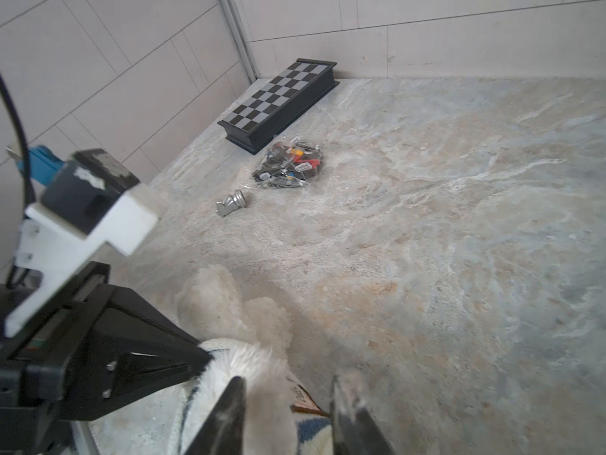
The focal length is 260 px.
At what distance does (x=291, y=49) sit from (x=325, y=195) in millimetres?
452

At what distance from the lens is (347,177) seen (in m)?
0.40

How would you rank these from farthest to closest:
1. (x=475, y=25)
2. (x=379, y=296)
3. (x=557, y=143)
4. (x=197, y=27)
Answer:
(x=197, y=27) → (x=475, y=25) → (x=557, y=143) → (x=379, y=296)

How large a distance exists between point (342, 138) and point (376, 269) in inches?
9.80

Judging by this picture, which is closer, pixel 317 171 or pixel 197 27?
pixel 317 171

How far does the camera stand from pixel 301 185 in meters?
0.42

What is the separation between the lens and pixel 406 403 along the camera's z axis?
0.22 metres

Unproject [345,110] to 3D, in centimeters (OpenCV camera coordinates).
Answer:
(7.8, -20.8, 51.5)

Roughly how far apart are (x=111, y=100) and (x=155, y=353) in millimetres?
605

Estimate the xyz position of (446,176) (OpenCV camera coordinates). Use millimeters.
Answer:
(185, -60, 354)

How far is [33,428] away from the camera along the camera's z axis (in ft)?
0.34

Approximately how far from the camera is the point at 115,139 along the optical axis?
0.56 meters

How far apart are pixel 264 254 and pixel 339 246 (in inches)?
4.12

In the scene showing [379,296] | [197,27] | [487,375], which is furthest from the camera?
[197,27]

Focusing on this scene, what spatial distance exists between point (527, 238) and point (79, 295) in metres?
0.39

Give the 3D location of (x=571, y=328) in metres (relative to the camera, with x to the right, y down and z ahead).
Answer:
(0.221, 0.079, 0.226)

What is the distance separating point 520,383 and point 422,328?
0.08 m

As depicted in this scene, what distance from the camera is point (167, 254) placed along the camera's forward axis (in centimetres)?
41.1

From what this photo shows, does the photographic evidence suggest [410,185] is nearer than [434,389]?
No

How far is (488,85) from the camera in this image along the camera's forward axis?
0.44 metres

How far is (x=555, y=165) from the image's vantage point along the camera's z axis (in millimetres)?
322

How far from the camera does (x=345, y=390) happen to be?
7.9cm

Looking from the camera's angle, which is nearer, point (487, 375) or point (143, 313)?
point (143, 313)
